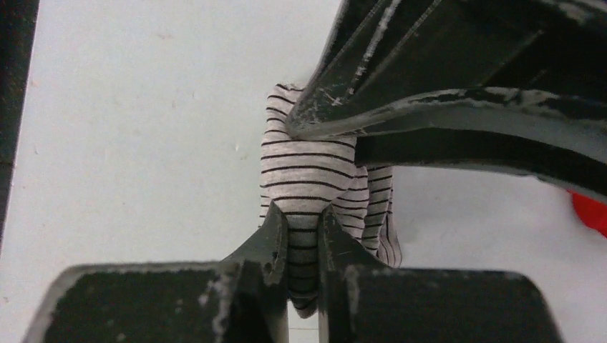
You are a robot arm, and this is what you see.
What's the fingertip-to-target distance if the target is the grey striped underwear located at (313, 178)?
about 3.4 cm
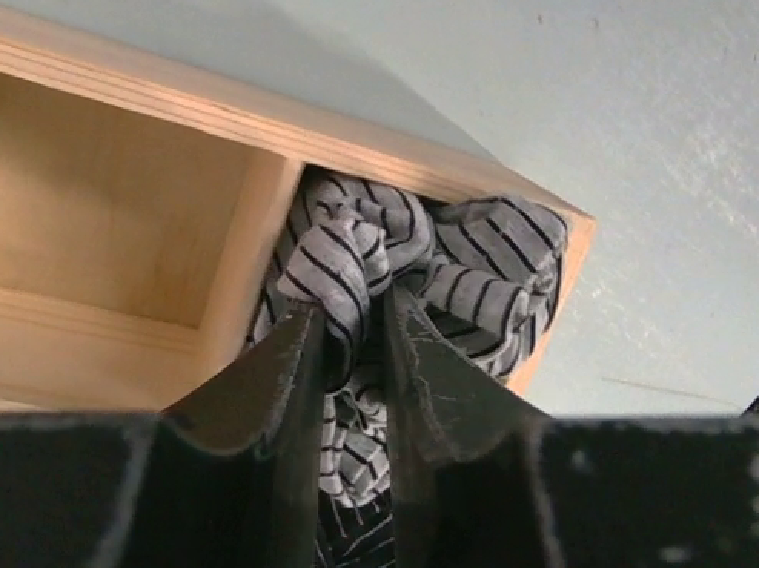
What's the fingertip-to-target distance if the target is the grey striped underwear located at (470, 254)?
about 2.8 cm
